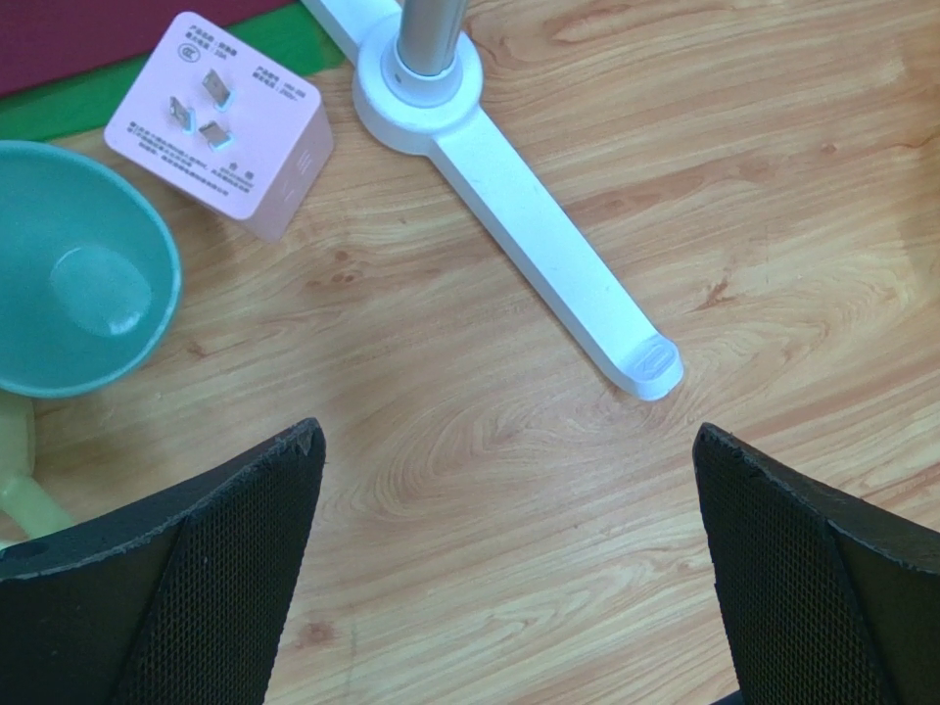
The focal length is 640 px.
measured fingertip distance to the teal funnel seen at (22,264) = 23.7 centimeters
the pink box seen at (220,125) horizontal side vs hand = left
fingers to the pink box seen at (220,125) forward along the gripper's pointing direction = 13.4 centimeters
